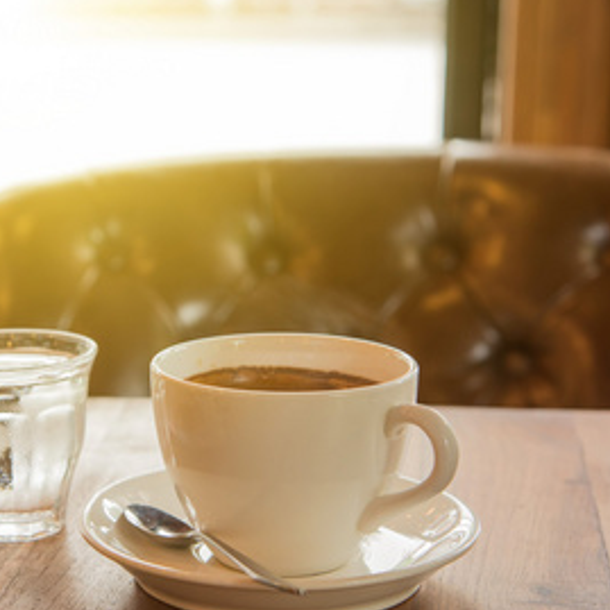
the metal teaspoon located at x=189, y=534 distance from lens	70.7 centimetres
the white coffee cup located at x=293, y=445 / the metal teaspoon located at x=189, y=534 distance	7.0 centimetres
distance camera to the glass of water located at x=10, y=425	77.0 centimetres
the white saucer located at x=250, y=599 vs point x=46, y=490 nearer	the white saucer located at x=250, y=599
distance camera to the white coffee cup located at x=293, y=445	66.1 centimetres
